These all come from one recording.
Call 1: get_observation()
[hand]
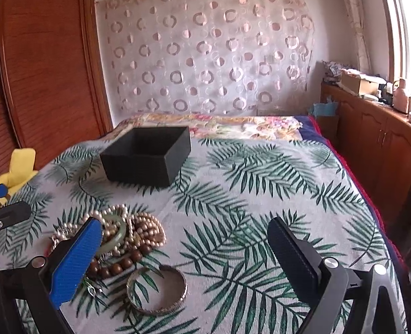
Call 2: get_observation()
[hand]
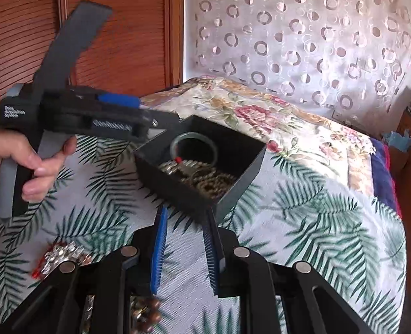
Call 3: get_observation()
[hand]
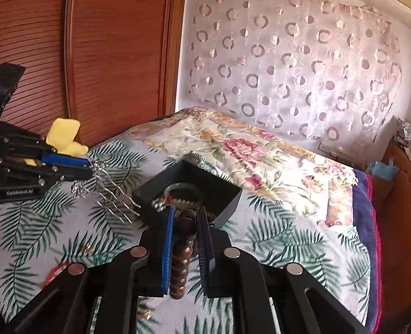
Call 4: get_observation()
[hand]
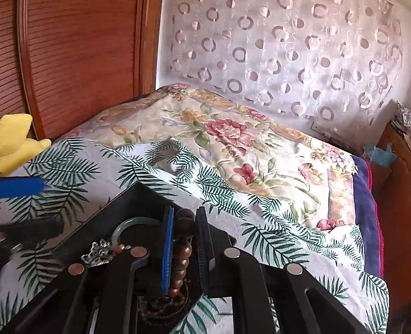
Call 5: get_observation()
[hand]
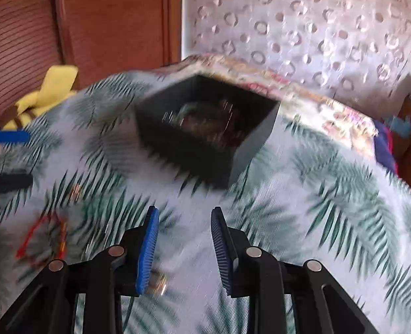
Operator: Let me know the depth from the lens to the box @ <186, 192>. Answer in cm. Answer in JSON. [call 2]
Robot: {"estimate_cm": 21.0}
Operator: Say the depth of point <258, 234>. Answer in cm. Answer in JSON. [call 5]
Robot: {"estimate_cm": 17.4}
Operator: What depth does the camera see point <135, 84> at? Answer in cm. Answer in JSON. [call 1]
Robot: {"estimate_cm": 210.8}
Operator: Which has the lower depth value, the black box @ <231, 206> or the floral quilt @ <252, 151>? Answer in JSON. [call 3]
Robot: {"estimate": "black box"}
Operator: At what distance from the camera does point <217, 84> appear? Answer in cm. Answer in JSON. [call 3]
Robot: {"estimate_cm": 213.0}
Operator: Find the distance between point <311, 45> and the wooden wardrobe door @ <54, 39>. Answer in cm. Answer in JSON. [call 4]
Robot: {"estimate_cm": 183.2}
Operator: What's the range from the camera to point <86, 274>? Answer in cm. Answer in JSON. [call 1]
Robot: {"estimate_cm": 17.6}
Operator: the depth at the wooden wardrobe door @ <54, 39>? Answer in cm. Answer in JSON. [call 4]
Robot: {"estimate_cm": 53.5}
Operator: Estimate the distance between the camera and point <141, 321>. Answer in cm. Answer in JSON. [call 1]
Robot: {"estimate_cm": 14.1}
